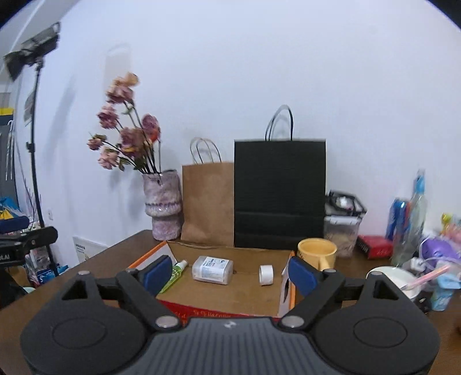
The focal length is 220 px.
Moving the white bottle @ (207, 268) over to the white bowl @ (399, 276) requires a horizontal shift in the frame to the right.
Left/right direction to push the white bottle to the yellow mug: right.
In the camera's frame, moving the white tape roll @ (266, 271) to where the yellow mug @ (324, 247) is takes 15.1 centimetres to the right, 4.0 centimetres up and 3.8 centimetres forward.
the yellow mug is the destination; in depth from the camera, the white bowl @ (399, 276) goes farther
